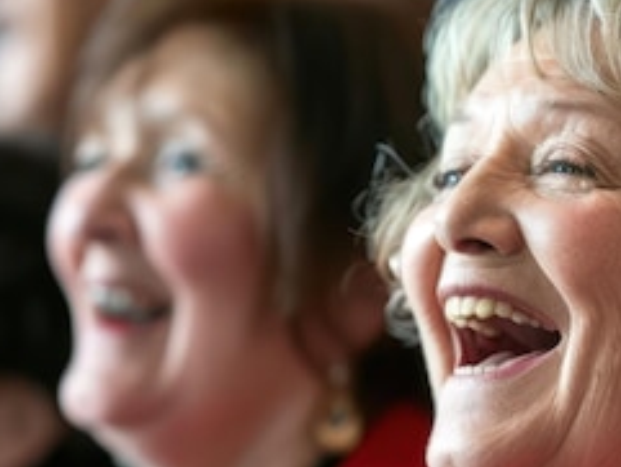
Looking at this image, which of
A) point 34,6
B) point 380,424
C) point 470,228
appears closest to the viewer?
point 470,228

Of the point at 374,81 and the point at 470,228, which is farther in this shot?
the point at 374,81

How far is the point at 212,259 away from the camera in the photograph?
517cm

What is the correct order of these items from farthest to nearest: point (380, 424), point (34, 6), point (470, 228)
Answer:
point (34, 6) > point (380, 424) > point (470, 228)

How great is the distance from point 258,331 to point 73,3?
108 inches

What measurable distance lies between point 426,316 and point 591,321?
0.88 feet

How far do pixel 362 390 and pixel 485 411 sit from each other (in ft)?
4.53

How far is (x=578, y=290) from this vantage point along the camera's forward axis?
3.83 m

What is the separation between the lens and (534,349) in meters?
3.99

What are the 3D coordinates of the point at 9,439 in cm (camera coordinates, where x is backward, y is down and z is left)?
(-616, 25, 37)

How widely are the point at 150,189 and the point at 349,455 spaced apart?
1.22 ft

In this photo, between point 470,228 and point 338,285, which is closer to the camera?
point 470,228

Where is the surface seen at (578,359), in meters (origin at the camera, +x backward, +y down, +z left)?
(-3.82, 0.10, -0.21)

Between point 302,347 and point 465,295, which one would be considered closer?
point 465,295

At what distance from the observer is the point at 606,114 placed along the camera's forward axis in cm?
393

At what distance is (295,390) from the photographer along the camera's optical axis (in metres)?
5.25

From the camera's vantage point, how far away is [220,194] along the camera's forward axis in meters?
5.20

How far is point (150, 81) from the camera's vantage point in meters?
5.40

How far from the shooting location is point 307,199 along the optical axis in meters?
5.16

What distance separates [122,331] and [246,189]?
21 centimetres

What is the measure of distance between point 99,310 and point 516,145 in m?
1.37

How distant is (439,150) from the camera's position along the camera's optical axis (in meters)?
4.53

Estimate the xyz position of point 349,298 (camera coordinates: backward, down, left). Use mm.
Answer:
(-5222, 67, -40)
